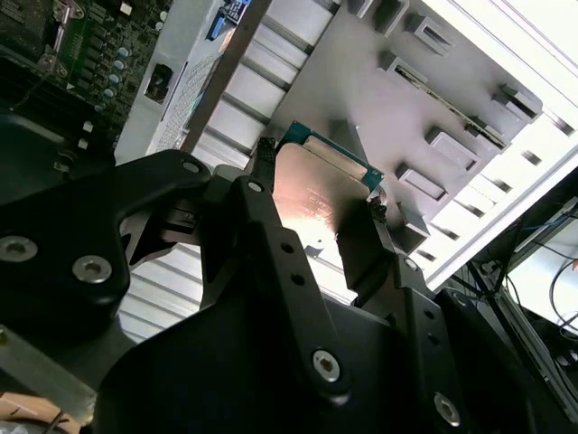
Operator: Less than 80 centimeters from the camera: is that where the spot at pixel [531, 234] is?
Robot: No.
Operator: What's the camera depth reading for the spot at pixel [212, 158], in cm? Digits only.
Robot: 39.2
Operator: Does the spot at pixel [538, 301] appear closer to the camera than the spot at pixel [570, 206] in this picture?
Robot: No.
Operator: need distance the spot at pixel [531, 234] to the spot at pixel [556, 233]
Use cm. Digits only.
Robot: 19.0
